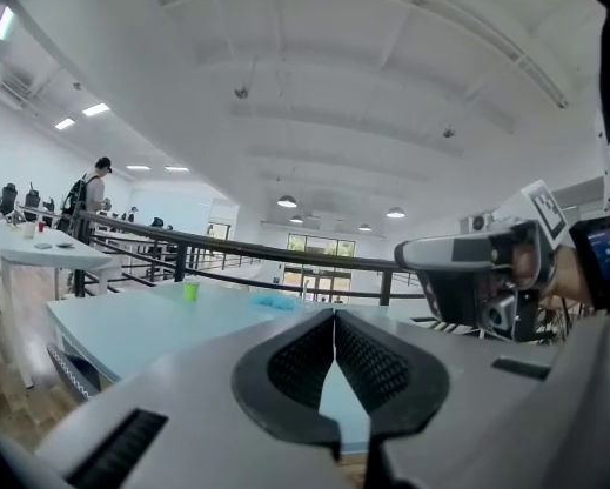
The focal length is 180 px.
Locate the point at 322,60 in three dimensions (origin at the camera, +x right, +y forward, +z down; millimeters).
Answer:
(152, 1780, -2623)

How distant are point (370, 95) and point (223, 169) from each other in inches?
140.49

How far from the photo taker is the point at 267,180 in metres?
6.175

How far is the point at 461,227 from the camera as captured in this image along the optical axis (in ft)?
11.567

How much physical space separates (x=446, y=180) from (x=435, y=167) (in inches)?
19.18

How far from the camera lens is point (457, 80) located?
137.8cm

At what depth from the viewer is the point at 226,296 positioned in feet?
2.856

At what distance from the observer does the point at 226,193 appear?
441.4 cm

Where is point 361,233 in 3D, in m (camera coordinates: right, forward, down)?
(2.159, 6.611, -0.409)

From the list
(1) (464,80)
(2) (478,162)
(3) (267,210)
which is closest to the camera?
(1) (464,80)

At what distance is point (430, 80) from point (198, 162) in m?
4.270

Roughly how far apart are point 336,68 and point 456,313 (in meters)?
3.180

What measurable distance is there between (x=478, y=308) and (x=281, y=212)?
23.160 feet

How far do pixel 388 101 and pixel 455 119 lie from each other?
140.0 centimetres

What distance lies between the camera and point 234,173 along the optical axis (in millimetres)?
4487

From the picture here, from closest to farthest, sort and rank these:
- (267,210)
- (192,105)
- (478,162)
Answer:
(192,105) → (478,162) → (267,210)

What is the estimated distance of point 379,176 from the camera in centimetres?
487.3

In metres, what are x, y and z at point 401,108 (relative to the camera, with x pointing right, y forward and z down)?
(1.709, 2.404, -2.485)

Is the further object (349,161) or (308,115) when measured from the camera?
(349,161)

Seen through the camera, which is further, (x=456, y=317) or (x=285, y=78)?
(x=285, y=78)

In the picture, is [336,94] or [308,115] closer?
[336,94]

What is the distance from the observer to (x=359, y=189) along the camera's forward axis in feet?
18.549

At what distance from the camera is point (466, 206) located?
3.248m
